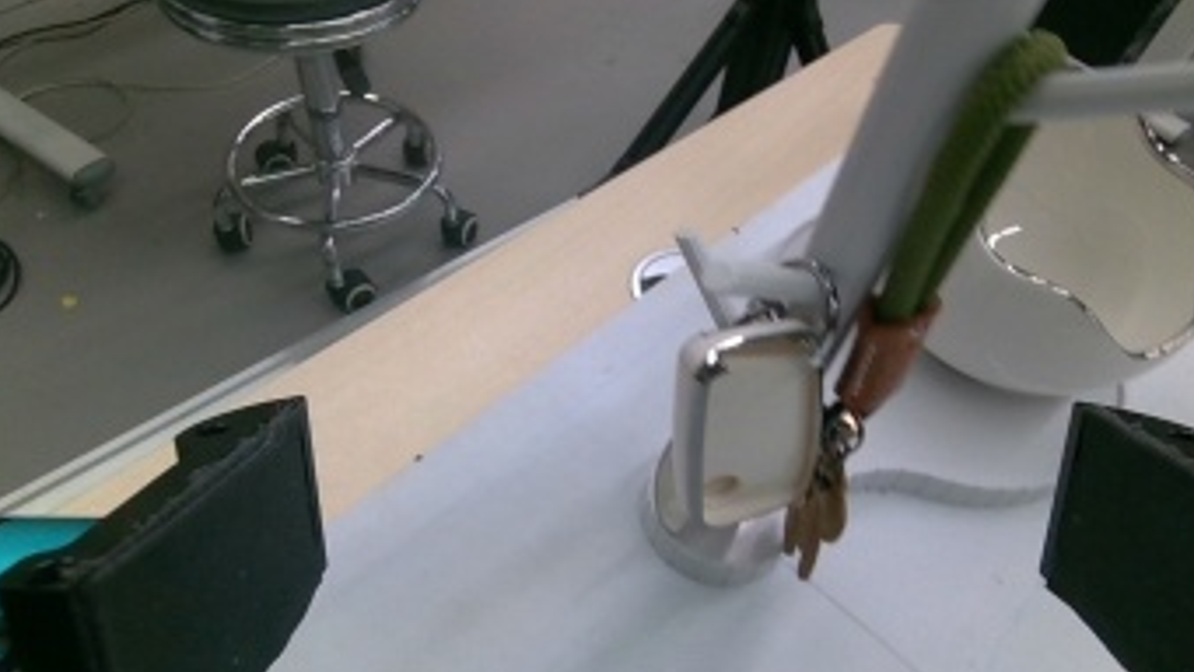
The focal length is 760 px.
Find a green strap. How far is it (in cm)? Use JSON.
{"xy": [978, 152], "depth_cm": 13.7}
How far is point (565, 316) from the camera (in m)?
0.371
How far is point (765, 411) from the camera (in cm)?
19.5
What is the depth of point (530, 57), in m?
1.577
